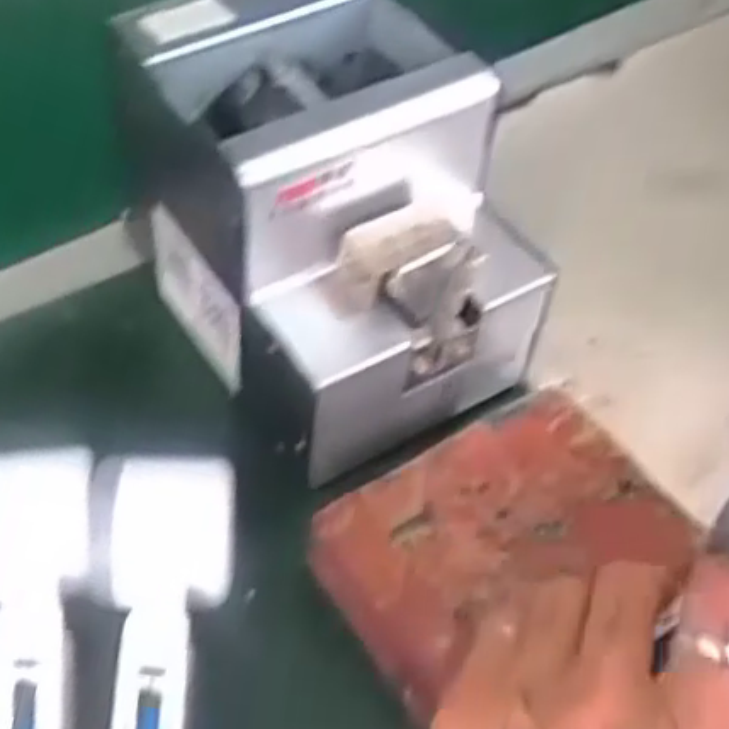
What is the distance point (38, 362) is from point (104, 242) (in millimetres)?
90

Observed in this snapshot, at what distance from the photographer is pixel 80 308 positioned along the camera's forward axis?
1.673 feet

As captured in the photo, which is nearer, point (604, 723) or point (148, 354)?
point (604, 723)

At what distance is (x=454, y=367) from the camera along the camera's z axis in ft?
1.512

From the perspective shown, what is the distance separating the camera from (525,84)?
656 millimetres

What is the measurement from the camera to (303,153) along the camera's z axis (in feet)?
1.321

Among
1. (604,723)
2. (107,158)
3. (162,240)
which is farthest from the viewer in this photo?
(107,158)

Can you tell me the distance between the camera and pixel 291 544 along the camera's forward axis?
45.5 cm

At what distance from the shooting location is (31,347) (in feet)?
1.613

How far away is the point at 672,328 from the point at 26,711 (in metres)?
0.358

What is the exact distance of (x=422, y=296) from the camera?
1.441 ft

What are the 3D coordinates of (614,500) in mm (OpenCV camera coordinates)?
(98, 54, 436)

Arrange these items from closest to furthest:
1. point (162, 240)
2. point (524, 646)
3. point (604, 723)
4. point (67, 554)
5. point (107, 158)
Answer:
1. point (604, 723)
2. point (524, 646)
3. point (67, 554)
4. point (162, 240)
5. point (107, 158)

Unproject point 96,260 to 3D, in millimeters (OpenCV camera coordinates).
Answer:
(-141, -55, 551)

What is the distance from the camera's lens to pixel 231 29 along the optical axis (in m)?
0.438

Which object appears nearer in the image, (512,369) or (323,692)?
(323,692)

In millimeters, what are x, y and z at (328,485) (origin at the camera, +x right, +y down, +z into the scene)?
(-16, 53, 472)

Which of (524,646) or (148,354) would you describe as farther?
(148,354)

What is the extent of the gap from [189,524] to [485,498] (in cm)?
11.7

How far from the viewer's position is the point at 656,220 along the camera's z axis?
0.619m

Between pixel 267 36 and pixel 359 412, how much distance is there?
164mm

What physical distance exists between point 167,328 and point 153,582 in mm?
146

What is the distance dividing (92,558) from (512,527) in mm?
163
